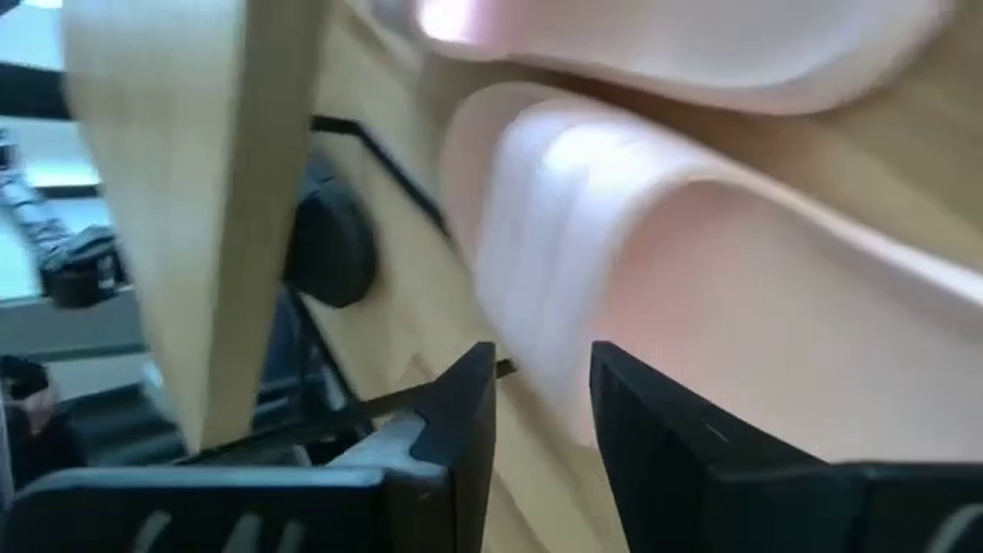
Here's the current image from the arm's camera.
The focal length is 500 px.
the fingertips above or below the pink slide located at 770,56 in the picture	Below
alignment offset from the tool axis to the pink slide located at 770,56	Right: 70 mm / up: 66 mm
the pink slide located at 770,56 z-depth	148 mm
